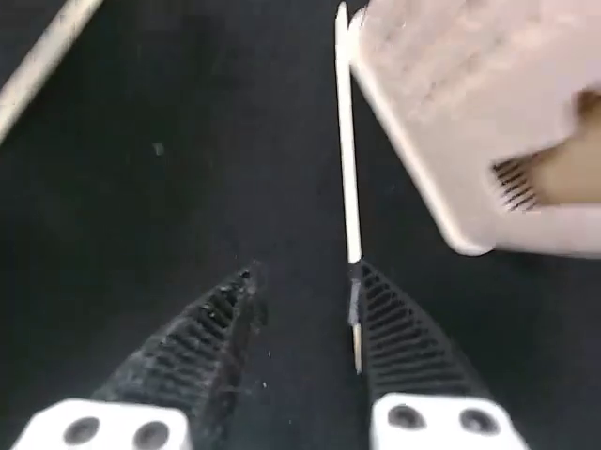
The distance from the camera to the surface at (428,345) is 96 mm.
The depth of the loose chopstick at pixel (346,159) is 222 mm.
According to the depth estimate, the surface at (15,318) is 201 mm from the camera.
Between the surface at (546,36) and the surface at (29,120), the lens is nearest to the surface at (546,36).
